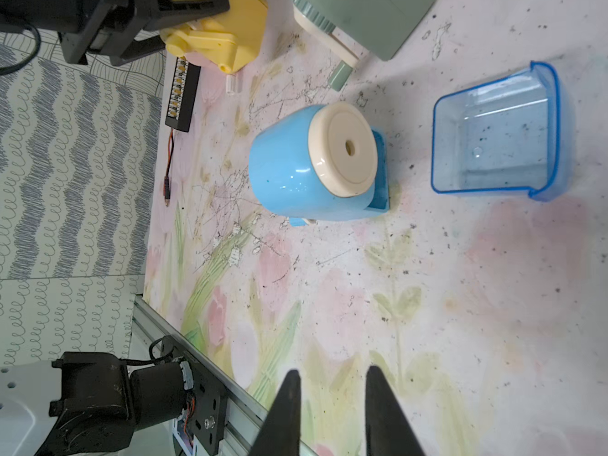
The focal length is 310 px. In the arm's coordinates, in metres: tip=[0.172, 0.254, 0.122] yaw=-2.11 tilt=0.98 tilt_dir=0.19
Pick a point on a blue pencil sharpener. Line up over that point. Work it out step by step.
Blue pencil sharpener: at (316, 158)
Where the gripper would land: (470, 338)
Error right in the image ≈ -0.036 m
Error up in the image ≈ 0.086 m
Image right, in the arm's axes = (cos(yaw), sin(yaw)) = (cos(-2.11), sin(-2.11)) = (-0.513, -0.858)
Image up, in the arm's axes = (-sin(yaw), cos(yaw)) = (0.858, -0.513)
Move = error right * image right + error up * image up = -0.036 * (-0.513, -0.858) + 0.086 * (0.858, -0.513) = (0.092, -0.013) m
Target = tip + move = (0.172, 0.254) + (0.092, -0.013) = (0.264, 0.241) m
Length of the move = sqrt(0.092^2 + (-0.013)^2) = 0.093 m
Lined up before the move (within 0.02 m)? 0.093 >= 0.02, so no
